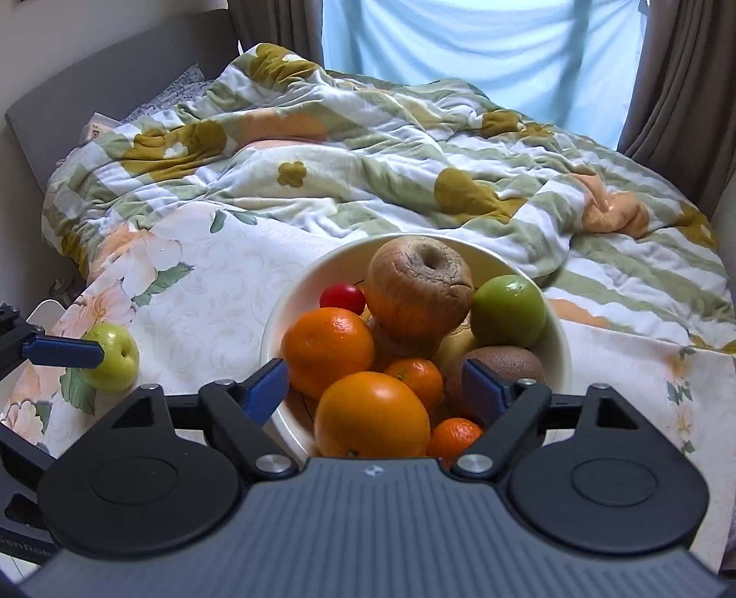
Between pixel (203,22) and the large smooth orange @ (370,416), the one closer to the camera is the large smooth orange @ (370,416).
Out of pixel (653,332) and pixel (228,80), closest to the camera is pixel (653,332).
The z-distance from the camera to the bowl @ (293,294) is 230 mm.
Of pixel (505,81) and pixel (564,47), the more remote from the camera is pixel (505,81).
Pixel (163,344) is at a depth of 238 mm.
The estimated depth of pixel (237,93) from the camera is 881 mm.
